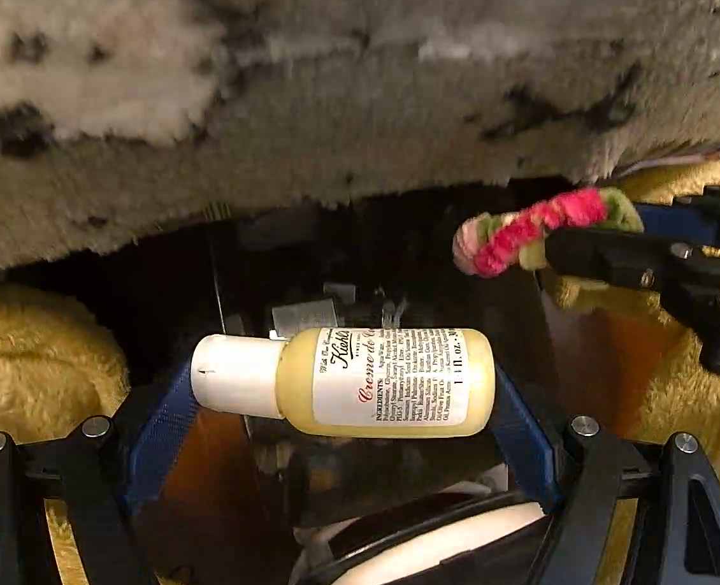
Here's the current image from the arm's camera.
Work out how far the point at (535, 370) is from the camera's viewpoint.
9.4 inches

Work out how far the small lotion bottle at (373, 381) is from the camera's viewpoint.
3.6 inches

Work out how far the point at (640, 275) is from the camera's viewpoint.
3.6 inches

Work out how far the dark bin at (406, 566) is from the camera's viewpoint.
9.0 inches

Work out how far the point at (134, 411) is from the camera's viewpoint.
3.1 inches

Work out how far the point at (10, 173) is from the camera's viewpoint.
3.0 inches

